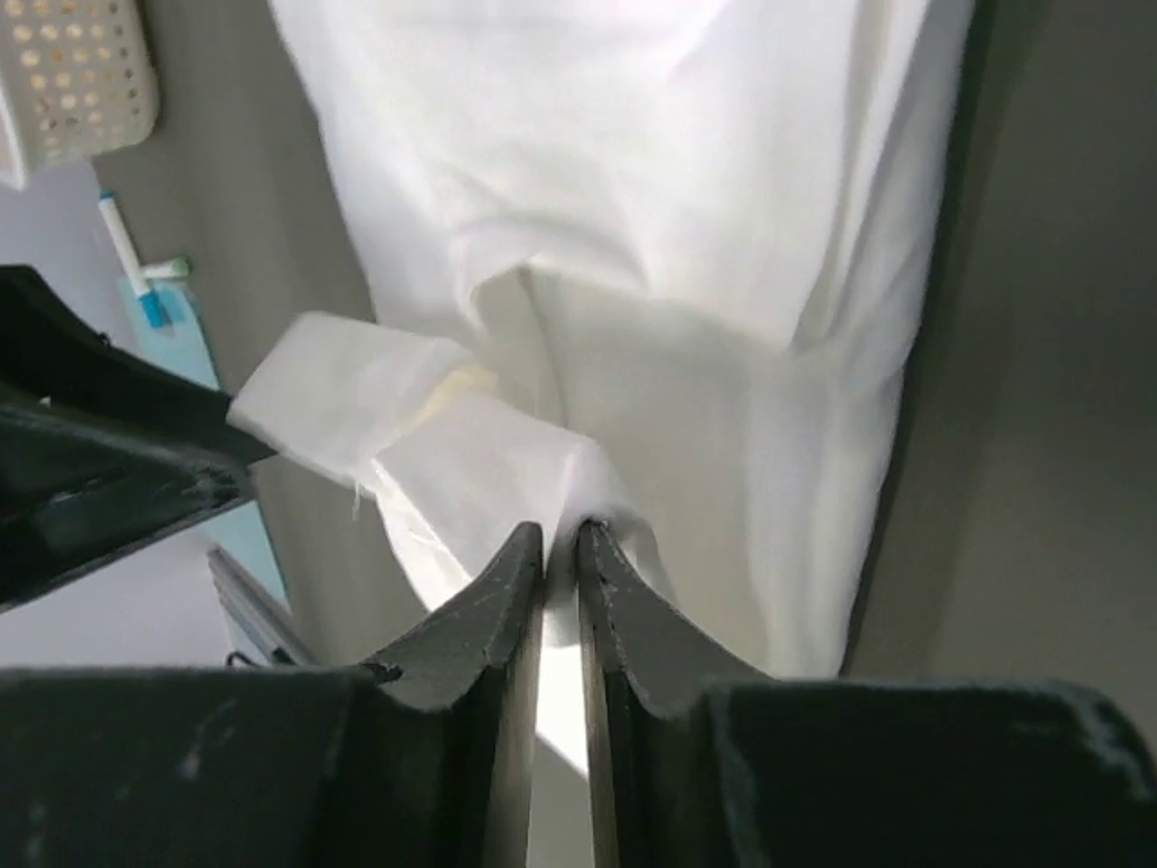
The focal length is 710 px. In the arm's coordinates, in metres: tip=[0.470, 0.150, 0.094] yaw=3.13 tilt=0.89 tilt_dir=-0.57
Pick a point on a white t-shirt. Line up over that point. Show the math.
White t-shirt: pixel (724, 217)
Where the gripper would land: (561, 535)
Offset right in the picture ~ -0.008 m (measured in the arm's xy plane; from this camera angle, the point appears right of the landing spot)
Offset up in the picture ~ 0.058 m
Picture right, in the arm's axes = (cos(yaw), sin(yaw)) = (cos(3.13), sin(3.13)) = (-1.000, 0.012)
Picture up, in the arm's axes = (-sin(yaw), cos(yaw)) = (-0.012, -1.000)
Move = offset right * picture right + offset up * picture up = -0.008 * (-1.000, 0.012) + 0.058 * (-0.012, -1.000) = (0.007, -0.058) m
Goal = tip + move = (0.470, 0.150) + (0.007, -0.058) = (0.477, 0.092) m
Length of the move = sqrt(0.007**2 + (-0.058)**2) = 0.058 m
Lined up already (within 0.02 m)? 0.058 >= 0.02, so no
